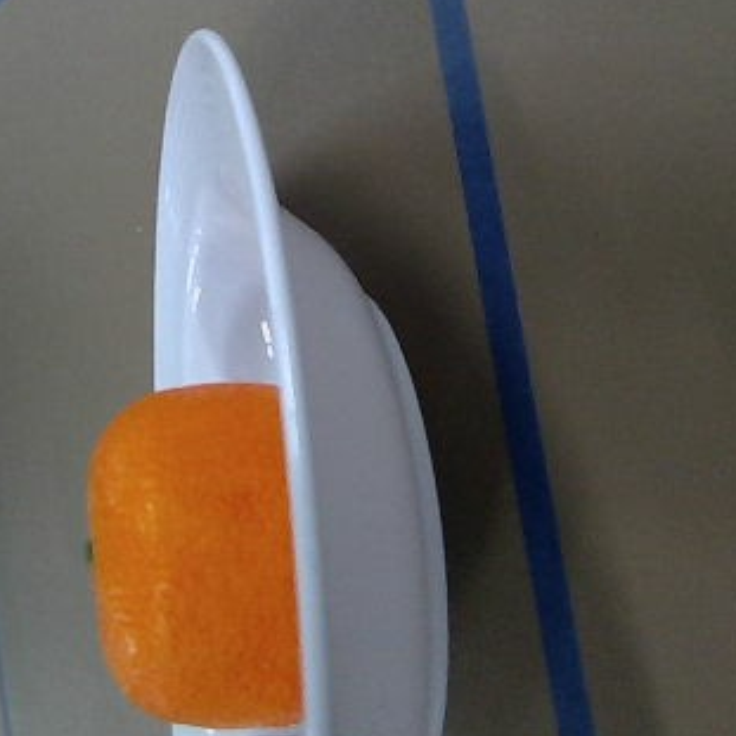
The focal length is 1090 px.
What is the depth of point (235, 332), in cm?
29.5
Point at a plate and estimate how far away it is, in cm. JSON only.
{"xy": [353, 502], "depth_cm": 16.7}
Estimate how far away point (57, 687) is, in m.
0.488
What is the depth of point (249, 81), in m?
0.302
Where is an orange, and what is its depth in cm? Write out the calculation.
Pixel: (190, 526)
Edges: (178, 389), (208, 724)
Span in pixels = √((208 − 178)² + (724 − 389)²) = 336 px
Actual span ≈ 6.1 cm
Distance from the camera = focal length × actual span / span in pixels = 1090 × 6.1 / 336 = 19.8 cm
